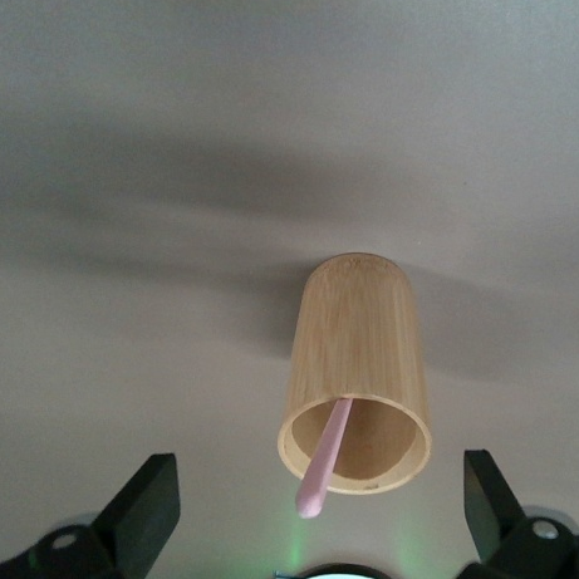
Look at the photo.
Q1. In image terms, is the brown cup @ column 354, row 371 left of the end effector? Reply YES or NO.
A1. NO.

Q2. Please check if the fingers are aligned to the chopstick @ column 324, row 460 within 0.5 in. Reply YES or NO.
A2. NO.

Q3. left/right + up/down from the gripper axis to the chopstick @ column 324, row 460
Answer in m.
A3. left by 0.002, then down by 0.023

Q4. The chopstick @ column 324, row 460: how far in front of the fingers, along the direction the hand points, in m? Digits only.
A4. 0.042

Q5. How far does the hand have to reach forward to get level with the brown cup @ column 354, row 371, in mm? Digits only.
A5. 85

